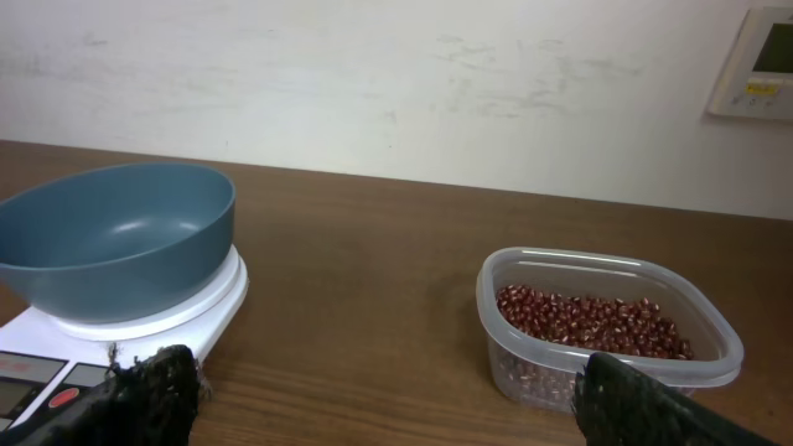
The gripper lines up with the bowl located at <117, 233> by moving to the left.
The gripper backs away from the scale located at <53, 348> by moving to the right.
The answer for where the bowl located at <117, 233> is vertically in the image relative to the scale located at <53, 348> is up.
